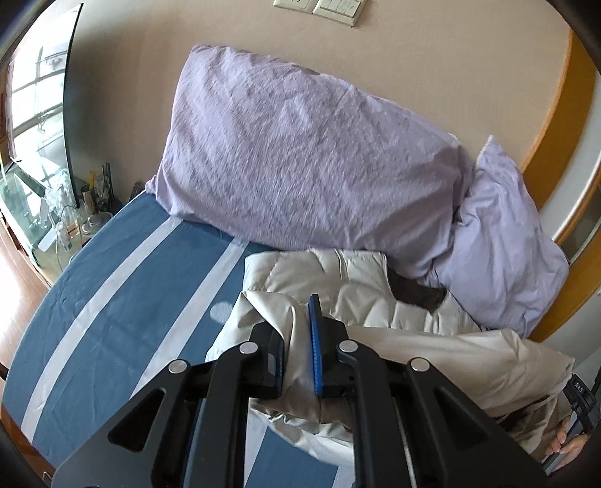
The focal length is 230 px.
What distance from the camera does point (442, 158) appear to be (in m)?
0.359

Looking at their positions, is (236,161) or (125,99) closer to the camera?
(236,161)

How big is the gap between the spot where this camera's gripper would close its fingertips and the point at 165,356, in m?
0.229

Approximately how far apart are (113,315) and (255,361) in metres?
0.308

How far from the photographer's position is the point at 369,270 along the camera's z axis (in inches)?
16.39

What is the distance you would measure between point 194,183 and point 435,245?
0.510 meters

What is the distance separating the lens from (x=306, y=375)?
3.18 inches

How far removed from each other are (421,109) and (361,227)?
29.1 cm

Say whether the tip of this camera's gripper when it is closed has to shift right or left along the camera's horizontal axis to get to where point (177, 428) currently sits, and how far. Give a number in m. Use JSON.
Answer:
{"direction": "left", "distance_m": 0.034}

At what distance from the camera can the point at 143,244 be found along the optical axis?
346 millimetres

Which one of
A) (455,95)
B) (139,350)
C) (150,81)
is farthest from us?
(150,81)

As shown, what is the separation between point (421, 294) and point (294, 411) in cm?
46.4

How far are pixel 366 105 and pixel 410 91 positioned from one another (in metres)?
0.139

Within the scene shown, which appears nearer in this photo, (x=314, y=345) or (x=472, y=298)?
(x=314, y=345)

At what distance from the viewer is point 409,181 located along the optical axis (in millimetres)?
374

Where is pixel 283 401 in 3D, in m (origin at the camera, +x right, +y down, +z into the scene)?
(-0.006, 0.058, 0.074)

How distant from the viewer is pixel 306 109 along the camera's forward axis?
333mm

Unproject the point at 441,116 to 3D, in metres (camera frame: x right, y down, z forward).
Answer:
(0.299, -0.277, 0.368)

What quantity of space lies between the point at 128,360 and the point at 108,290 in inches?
4.75

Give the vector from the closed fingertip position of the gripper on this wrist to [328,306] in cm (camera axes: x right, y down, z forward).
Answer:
(4.5, 6.0, 22.6)

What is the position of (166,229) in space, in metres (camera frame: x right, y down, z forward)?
(-0.253, -0.034, 0.389)

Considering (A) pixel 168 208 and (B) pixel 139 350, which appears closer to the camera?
(B) pixel 139 350

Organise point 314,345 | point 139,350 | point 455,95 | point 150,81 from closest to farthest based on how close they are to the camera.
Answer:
point 314,345 → point 139,350 → point 455,95 → point 150,81

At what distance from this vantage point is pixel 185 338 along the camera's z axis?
10.64 inches

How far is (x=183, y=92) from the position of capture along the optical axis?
348 millimetres

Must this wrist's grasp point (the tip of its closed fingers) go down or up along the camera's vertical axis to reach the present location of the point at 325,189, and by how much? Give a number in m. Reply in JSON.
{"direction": "up", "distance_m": 0.132}

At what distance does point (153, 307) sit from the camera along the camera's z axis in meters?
0.281
